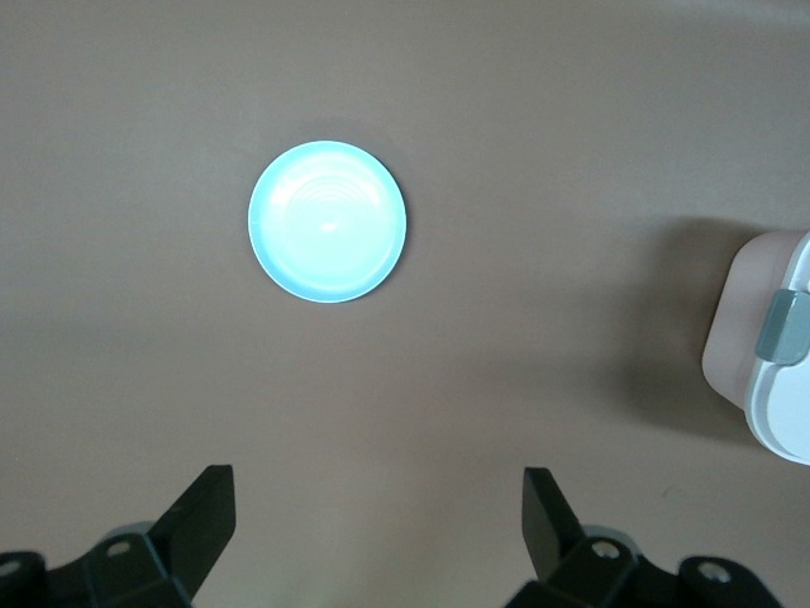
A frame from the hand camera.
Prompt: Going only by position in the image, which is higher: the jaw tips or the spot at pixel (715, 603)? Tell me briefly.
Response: In the image, the jaw tips appear higher than the spot at pixel (715, 603).

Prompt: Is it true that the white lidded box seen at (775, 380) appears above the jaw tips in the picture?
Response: Yes.

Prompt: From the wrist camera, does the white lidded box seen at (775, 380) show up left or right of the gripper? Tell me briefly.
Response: Easy: right.

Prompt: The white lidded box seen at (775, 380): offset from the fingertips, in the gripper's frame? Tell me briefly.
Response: Go 33.4 cm right, 2.4 cm down and 26.6 cm forward.

